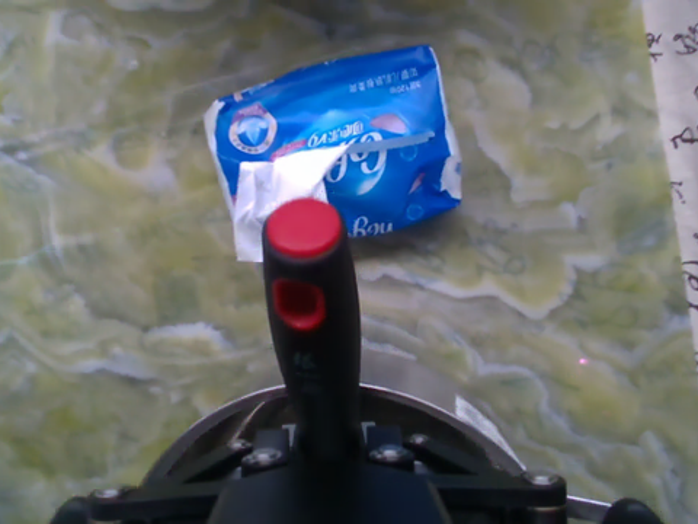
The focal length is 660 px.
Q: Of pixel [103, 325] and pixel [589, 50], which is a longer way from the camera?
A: Pixel [103, 325]
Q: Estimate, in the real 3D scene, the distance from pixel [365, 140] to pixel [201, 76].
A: 12.9 cm
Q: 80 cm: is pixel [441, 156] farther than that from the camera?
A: No
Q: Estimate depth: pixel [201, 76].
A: 43.2 cm
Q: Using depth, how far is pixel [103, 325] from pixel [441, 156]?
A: 26.5 cm
